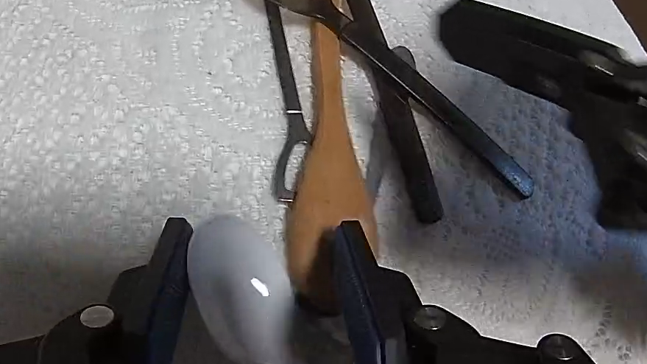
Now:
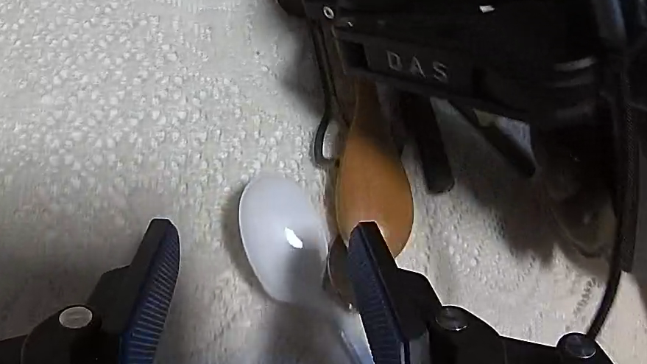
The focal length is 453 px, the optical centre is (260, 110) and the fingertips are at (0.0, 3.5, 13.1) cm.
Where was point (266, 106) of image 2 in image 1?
[219, 135]
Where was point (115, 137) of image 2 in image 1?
[51, 185]
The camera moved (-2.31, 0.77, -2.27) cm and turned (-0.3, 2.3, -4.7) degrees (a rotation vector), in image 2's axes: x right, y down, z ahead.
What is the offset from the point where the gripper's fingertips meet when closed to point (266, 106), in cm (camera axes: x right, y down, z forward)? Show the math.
Same point in image 1: (219, 135)
Lens distortion: small
Corrected for the turn = (219, 135) rotated by (0.3, -2.3, 4.7) degrees = (199, 129)
Parallax in x = 199 - 266 = -67 px
Pixels from centre = 199 - 260 = -61 px
Depth = (focal length × move right - pixels from centre × move ahead) / parallax = (453 × (-2.31) - (-61) × (-2.27)) / (-67) = (-1046.43 - 138.47) / (-67) = -1184.9 / (-67) = 17.7 cm
Right of the camera = (x - centre x) × depth / focal length = (266 - 260) × 17.7 / 453 = 0.2 cm
Down from the camera = (y - centre y) × depth / focal length = (106 - 110) × 17.7 / 453 = -0.2 cm
Offset = (right, down, depth) - fingertips = (0.2, -0.2, 17.7) - (0.0, 3.5, 13.1) = (0.2, -3.7, 4.6) cm
Between the fingers? no
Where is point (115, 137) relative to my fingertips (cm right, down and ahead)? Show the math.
Same point in image 1: (51, 185)
Lens distortion: too large to triangulate
Depth by eye ≈ 15.1 cm
Right of the camera ≈ -5.0 cm
Down from the camera ≈ 0.9 cm
Offset = (right, down, depth) - fingertips = (-5.0, 0.9, 15.1) - (0.0, 3.5, 13.1) = (-5.0, -2.6, 2.0) cm
Between the fingers? no
